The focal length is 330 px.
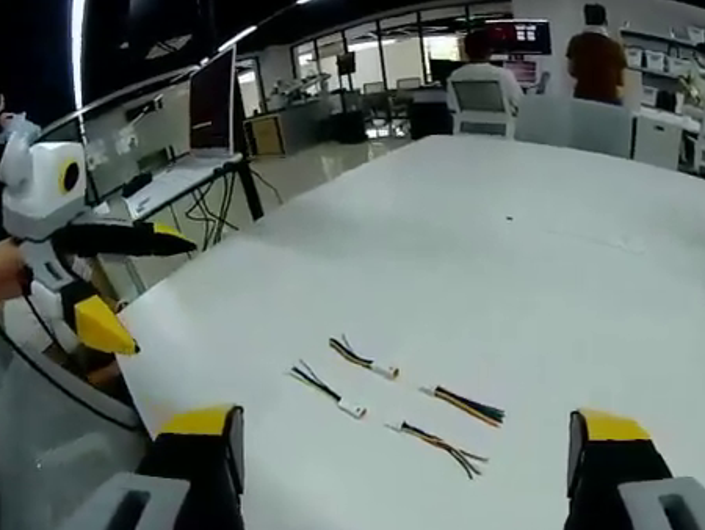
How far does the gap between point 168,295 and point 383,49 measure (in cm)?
619.3

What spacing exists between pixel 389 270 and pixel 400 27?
622.3 centimetres

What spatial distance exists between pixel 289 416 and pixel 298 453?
4.3 centimetres

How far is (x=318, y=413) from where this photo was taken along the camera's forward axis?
0.928ft

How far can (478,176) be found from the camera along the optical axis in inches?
28.10

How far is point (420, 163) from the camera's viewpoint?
2.818ft

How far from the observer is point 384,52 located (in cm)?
520.0

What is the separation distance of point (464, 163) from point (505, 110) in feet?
5.655

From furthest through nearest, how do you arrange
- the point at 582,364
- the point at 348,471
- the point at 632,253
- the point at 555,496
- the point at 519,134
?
the point at 519,134 → the point at 632,253 → the point at 582,364 → the point at 348,471 → the point at 555,496

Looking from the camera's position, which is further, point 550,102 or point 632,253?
point 550,102

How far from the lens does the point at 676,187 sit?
51.9 cm

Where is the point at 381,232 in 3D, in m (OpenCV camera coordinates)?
(0.048, -0.054, 0.556)

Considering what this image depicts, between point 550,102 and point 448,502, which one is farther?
point 550,102

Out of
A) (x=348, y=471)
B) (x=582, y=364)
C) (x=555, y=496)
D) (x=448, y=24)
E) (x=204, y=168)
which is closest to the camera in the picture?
(x=555, y=496)

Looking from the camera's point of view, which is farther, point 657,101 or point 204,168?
point 657,101

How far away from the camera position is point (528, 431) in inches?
8.53

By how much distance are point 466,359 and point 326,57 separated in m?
6.759

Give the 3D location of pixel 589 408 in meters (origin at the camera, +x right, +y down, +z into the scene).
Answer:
(0.201, 0.126, 0.212)

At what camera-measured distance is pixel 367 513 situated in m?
0.195

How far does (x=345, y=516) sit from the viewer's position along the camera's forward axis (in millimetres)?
195

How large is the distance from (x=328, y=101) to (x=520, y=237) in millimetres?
5530

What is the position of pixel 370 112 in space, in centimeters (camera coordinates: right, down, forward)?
(25.1, -265.6, 533.1)

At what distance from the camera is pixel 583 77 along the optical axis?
5.441 feet
